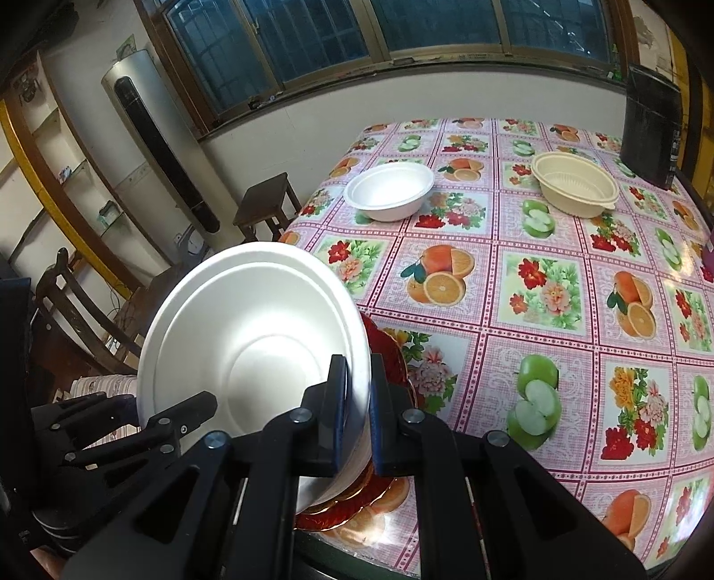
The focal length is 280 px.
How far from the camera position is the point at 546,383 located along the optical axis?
185 millimetres

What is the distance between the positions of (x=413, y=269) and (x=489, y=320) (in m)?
0.108

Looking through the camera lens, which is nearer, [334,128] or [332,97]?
[332,97]

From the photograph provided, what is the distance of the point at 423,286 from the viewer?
294 mm

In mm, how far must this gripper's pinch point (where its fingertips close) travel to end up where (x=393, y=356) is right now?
78

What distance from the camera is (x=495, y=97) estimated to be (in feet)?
2.876

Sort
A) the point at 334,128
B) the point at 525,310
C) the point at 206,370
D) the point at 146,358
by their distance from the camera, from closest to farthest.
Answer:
the point at 146,358
the point at 206,370
the point at 525,310
the point at 334,128

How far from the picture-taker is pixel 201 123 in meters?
1.448

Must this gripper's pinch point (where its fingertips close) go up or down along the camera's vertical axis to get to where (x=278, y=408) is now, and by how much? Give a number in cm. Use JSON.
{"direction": "down", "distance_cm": 3.5}

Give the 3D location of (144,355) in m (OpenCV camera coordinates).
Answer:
(-0.136, 0.040, 0.137)

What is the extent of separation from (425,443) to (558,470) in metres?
0.185

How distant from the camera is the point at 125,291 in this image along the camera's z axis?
1431 mm

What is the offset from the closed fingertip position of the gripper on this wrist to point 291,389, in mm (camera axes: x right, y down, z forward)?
(-40, 22, 31)

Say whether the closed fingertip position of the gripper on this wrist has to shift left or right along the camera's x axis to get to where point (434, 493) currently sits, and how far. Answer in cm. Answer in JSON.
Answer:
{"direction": "right", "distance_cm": 1.7}

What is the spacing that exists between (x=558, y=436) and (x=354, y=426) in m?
0.187

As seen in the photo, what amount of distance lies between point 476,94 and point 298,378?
4.423 feet

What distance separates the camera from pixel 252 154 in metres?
1.590

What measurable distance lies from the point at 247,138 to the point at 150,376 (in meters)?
1.816

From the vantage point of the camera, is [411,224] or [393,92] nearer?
[411,224]

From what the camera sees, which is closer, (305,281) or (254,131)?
(305,281)

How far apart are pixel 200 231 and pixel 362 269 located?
6.108ft

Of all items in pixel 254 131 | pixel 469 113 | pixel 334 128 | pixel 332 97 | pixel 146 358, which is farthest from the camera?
pixel 254 131

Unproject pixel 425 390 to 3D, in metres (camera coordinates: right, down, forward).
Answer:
(0.062, 0.083, 0.222)

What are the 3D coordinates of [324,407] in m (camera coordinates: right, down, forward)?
(-0.010, 0.037, 0.085)

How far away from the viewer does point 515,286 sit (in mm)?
254

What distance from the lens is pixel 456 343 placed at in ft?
0.789

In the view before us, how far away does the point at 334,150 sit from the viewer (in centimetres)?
142.5
